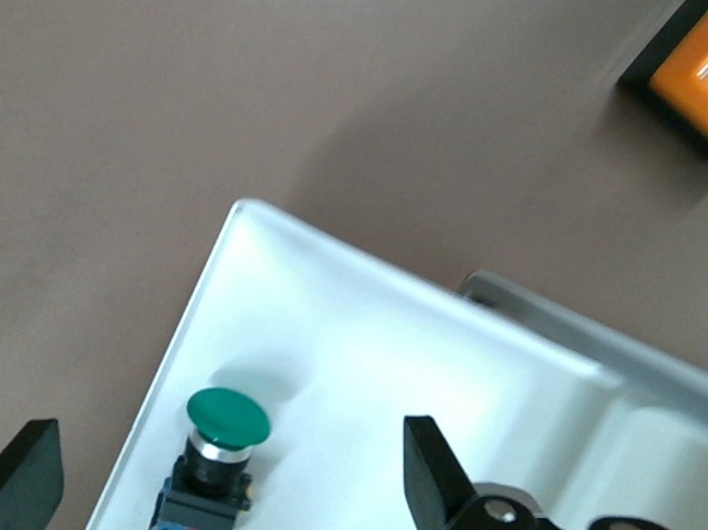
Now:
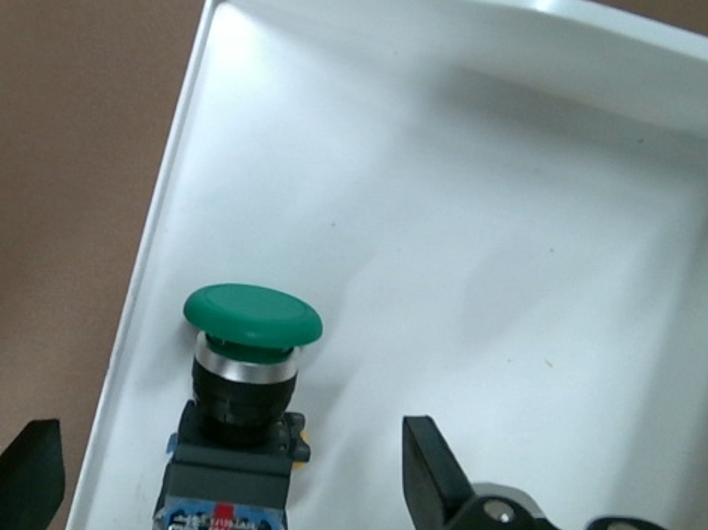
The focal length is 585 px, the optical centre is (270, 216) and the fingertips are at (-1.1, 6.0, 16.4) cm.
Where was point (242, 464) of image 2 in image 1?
[208, 507]
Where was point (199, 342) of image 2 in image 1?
[192, 428]
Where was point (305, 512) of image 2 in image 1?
out of view
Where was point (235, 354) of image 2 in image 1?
[213, 442]
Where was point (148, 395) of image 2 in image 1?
[153, 447]
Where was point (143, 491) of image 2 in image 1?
[140, 507]
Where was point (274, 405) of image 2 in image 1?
[233, 474]
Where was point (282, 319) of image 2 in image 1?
[246, 424]
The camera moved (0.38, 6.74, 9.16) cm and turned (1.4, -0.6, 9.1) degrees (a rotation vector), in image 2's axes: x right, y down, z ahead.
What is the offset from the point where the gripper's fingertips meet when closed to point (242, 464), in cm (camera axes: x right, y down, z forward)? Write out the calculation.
Match in image 1: (208, 507)
Lens distortion: small
With the camera's turn undone = (208, 507) rotated by (-1.4, 0.6, -9.1) degrees = (262, 531)
Parallax in y = 531 - 464 = 67 px
Pixels from centre = 531 - 216 = 315 px
Depth = (focal length * move down - pixels from centre * move ahead) / parallax = (585 * 6.74 - 315 * 9.16) / 67 = (3942.9 - 2885.4) / 67 = 1057.5 / 67 = 15.8 cm
Right of the camera = (x - centre x) * depth / focal length = (242 - 270) * 15.8 / 585 = -0.8 cm
Down from the camera = (y - centre y) * depth / focal length = (464 - 216) * 15.8 / 585 = 6.7 cm
From the fingertips = (right, down, depth) - fingertips = (-0.8, 6.7, 15.8) - (-1.1, 6.0, 16.4) = (0.3, 0.7, -0.6) cm
Would closing now pinch that exact spot? yes
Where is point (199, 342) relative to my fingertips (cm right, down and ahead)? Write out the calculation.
Match in image 1: (192, 428)
Lens distortion: small
With the camera's turn undone = (192, 428) rotated by (-1.4, 0.6, -9.1) degrees = (233, 453)
Parallax in y = 453 - 342 = 111 px
Pixels from centre = 453 - 216 = 237 px
Depth = (focal length * move down - pixels from centre * move ahead) / parallax = (585 * 6.74 - 237 * 9.16) / 111 = (3942.9 - 2170.92) / 111 = 1771.98 / 111 = 16.0 cm
Right of the camera = (x - centre x) * depth / focal length = (199 - 270) * 16.0 / 585 = -1.9 cm
Down from the camera = (y - centre y) * depth / focal length = (342 - 216) * 16.0 / 585 = 3.4 cm
From the fingertips = (right, down, depth) - fingertips = (-1.9, 3.4, 16.0) - (-1.1, 6.0, 16.4) = (-0.8, -2.6, -0.4) cm
Would closing now pinch that exact spot? no
